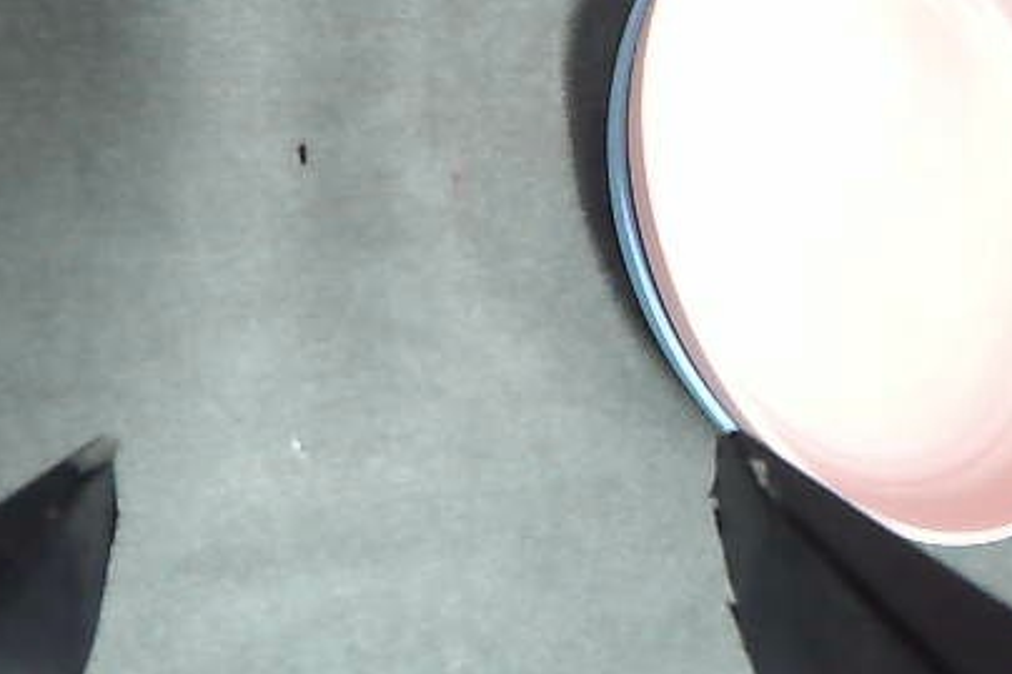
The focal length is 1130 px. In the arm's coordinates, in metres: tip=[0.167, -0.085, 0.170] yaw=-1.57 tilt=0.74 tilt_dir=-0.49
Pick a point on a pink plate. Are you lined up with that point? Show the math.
Pink plate: pixel (888, 204)
Going straight down, the gripper lands at: (160, 499)
Gap right in the image ≈ 0.218 m
Gap up in the image ≈ 0.090 m
Image right, in the arm's axes = (cos(yaw), sin(yaw)) = (cos(-1.57), sin(-1.57)) = (0.001, -1.000)
Image up, in the arm's axes = (-sin(yaw), cos(yaw)) = (1.000, 0.001)
Move = gap right × image right + gap up × image up = 0.218 × (0.001, -1.000) + 0.090 × (1.000, 0.001) = (0.090, -0.218) m
New position = tip + move = (0.167, -0.085) + (0.090, -0.218) = (0.257, -0.303) m
Length of the move = √(0.090² + (-0.218)²) = 0.236 m
Lined up (within 0.02 m)? 0.236 ≥ 0.02, so no
